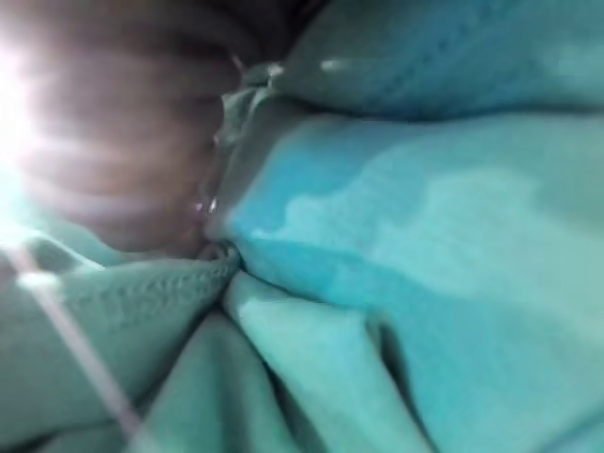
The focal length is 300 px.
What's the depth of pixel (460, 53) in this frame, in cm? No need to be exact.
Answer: 7 centimeters.
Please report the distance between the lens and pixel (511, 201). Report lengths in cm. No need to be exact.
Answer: 6 centimeters.
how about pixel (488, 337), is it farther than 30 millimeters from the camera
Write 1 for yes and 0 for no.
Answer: 1
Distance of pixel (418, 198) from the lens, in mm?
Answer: 70 millimeters.
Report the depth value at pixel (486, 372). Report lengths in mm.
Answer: 63 millimeters.
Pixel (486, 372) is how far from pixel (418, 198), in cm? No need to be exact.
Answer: 4 centimeters.
